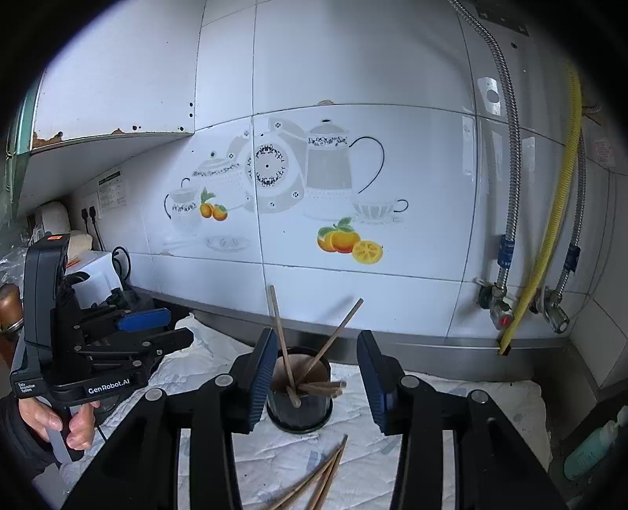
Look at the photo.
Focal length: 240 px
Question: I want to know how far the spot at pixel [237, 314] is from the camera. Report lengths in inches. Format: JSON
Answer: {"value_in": 18.2}

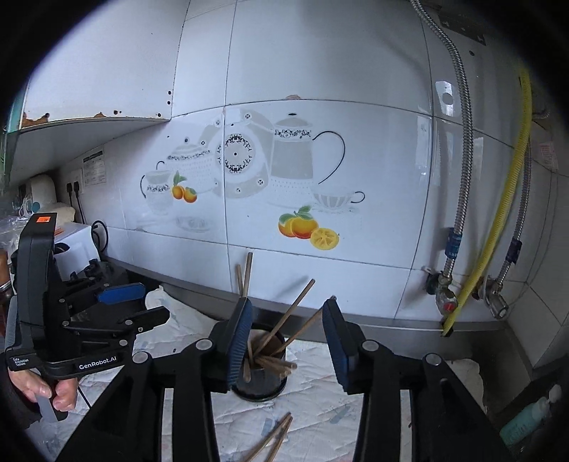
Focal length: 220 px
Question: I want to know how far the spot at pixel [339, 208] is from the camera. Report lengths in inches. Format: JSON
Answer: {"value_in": 12.7}

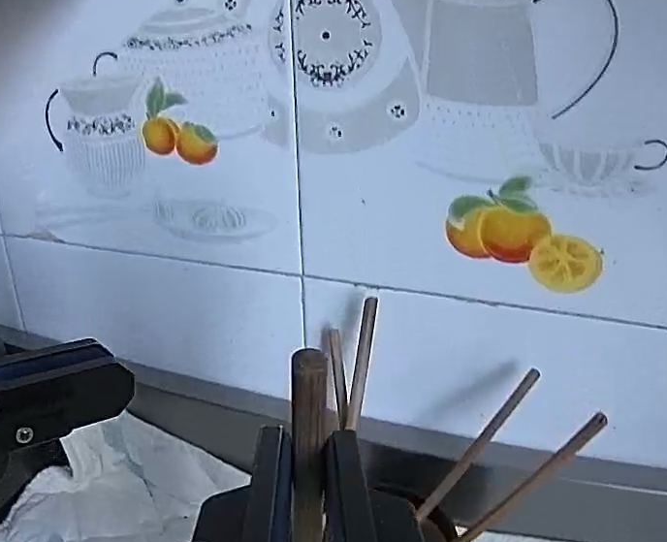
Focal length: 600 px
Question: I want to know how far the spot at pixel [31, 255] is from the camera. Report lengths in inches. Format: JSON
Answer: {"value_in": 20.7}

